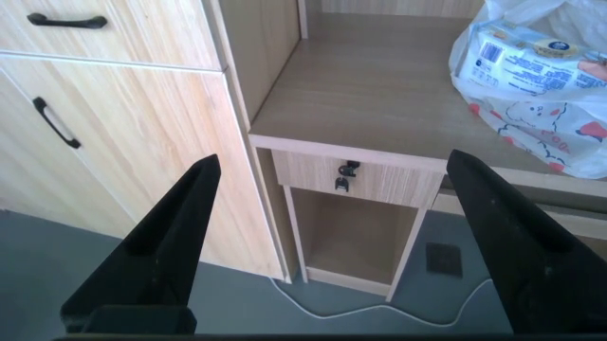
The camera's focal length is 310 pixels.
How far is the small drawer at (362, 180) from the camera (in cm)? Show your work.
Physical span: about 28.1 cm
Edges: (276, 168), (436, 191)
Span in pixels = sqrt((436 - 276)^2 + (191 - 168)^2) = 162 px
Depth = focal length * physical span / span in pixels = 310 * 28.1 / 162 = 53.8 cm
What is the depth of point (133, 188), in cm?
76.1
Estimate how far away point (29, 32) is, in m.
0.463
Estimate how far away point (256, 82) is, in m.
0.520
